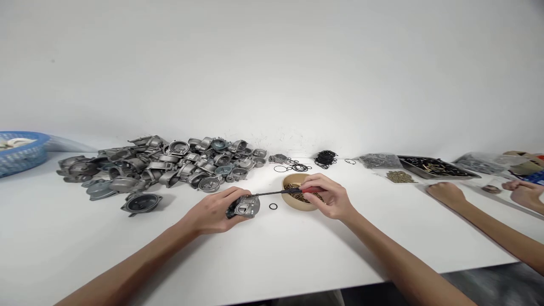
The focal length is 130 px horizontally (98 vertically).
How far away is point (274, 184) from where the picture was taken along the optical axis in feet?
1.474

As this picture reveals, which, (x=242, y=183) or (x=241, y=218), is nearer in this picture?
(x=241, y=218)

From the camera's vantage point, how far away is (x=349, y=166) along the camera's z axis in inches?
25.21

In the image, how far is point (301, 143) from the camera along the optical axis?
0.600 metres

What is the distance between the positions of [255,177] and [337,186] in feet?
0.943

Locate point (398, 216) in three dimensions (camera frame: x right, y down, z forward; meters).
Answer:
(0.383, 0.254, 0.396)

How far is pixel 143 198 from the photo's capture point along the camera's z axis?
32.4cm

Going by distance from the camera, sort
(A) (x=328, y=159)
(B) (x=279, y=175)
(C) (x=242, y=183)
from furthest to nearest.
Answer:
(A) (x=328, y=159) > (B) (x=279, y=175) > (C) (x=242, y=183)

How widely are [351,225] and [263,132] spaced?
1.492 ft

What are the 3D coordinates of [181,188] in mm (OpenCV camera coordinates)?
(-271, 144, 400)

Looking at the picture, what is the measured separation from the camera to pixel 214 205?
9.83 inches

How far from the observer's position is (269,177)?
1.573 feet

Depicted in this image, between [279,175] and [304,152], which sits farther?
[304,152]

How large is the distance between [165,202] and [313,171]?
502mm

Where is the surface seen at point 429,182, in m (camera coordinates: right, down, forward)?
(0.705, 0.180, 0.588)

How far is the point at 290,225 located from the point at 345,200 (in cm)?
15.7

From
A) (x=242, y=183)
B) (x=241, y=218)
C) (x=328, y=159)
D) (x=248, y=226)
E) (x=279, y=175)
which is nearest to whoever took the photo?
(x=241, y=218)

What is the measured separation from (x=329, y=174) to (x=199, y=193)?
480 mm

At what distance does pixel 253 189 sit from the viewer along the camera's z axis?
41.4 centimetres

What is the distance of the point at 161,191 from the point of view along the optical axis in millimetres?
374

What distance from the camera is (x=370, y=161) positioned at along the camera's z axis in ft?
2.129

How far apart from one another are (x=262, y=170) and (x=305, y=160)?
0.781ft

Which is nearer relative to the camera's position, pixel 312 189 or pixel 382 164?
pixel 312 189
